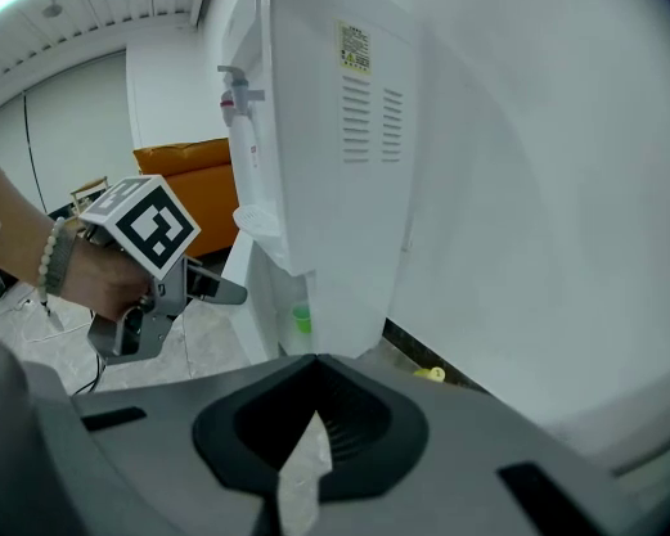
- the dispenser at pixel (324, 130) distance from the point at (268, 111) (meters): 0.073
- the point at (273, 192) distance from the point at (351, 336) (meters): 0.389
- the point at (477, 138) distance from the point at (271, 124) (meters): 0.325
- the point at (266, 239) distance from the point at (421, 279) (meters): 0.369
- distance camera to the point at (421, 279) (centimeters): 45.9
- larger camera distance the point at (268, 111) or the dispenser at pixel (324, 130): dispenser at pixel (324, 130)
